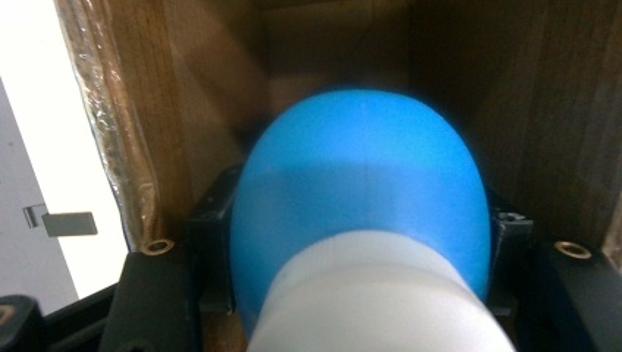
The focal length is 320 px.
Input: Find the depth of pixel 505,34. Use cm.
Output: 10.3
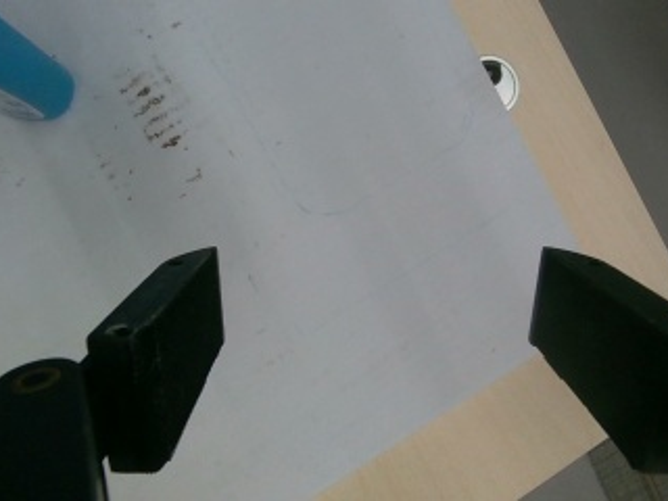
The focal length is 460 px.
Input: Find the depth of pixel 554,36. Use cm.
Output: 43.1
